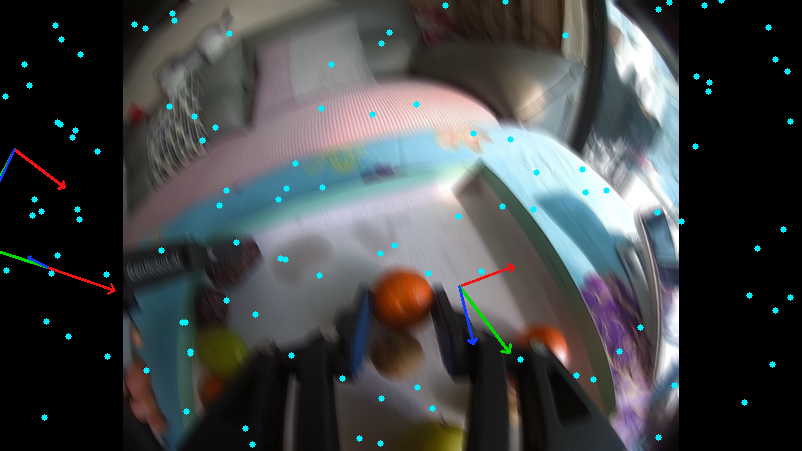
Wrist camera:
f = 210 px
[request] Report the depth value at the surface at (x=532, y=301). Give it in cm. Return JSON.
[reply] {"value_cm": 12.3}
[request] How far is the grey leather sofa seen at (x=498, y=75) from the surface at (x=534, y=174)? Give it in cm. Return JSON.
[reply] {"value_cm": 32.0}
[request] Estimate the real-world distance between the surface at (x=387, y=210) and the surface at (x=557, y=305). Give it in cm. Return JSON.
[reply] {"value_cm": 15.8}
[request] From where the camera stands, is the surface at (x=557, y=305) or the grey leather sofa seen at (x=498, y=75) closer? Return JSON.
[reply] {"value": "surface at (x=557, y=305)"}
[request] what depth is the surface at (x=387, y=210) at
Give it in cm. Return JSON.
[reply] {"value_cm": 18.7}
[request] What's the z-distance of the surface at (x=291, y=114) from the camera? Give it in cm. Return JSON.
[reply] {"value_cm": 42.3}
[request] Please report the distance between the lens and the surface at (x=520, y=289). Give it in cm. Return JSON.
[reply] {"value_cm": 13.0}
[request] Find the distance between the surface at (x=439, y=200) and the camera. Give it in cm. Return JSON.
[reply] {"value_cm": 19.0}
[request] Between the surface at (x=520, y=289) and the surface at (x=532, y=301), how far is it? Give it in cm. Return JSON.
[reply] {"value_cm": 1.3}
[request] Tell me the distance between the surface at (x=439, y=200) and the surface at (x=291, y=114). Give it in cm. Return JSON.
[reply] {"value_cm": 47.9}
